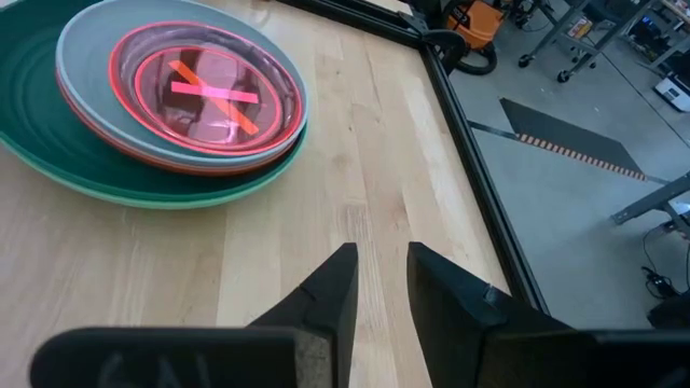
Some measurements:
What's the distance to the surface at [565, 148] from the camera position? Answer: About 2665 mm.
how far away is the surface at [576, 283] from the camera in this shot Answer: Approximately 1839 mm.
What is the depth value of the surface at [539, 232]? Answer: It's 1969 mm away.
